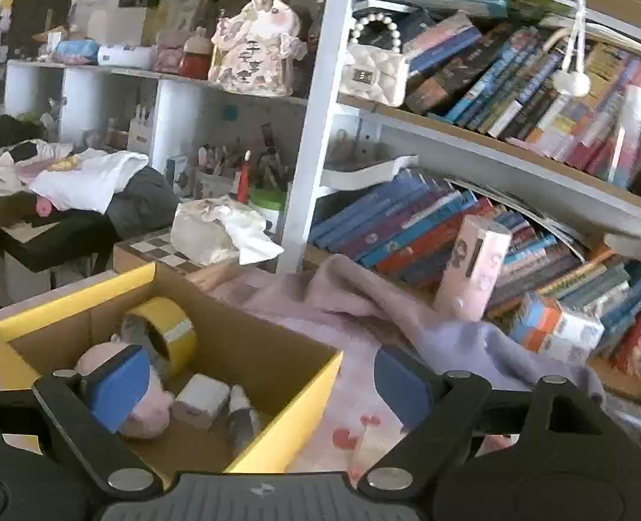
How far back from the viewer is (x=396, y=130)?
905 mm

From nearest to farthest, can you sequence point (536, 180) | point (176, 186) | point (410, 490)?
point (410, 490), point (536, 180), point (176, 186)

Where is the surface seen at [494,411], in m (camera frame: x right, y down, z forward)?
(0.037, 0.031, 0.083)

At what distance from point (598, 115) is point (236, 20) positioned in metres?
0.621

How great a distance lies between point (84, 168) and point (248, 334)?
58.1cm

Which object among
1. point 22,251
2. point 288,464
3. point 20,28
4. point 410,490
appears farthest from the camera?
point 20,28

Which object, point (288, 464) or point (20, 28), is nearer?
point (288, 464)

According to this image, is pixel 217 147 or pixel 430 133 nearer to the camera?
pixel 430 133

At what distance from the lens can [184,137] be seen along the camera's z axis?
99.8cm

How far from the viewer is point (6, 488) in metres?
0.044

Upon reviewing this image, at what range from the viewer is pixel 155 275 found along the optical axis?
1.538 ft

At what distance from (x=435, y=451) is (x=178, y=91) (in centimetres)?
99.9

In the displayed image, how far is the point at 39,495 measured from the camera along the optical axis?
0.045 meters

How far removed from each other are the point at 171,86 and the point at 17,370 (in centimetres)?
77.9

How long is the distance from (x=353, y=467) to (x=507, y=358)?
299 mm

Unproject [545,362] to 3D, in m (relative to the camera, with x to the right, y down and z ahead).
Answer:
(0.340, 0.152, 0.586)

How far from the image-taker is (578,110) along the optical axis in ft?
1.904

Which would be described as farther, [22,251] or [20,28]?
[20,28]

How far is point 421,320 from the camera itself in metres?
0.604

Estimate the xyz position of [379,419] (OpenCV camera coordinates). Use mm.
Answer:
(73, 187, 495)

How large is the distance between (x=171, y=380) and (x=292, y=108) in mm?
738

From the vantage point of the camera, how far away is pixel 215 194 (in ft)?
3.194

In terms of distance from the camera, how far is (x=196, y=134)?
102.8 cm
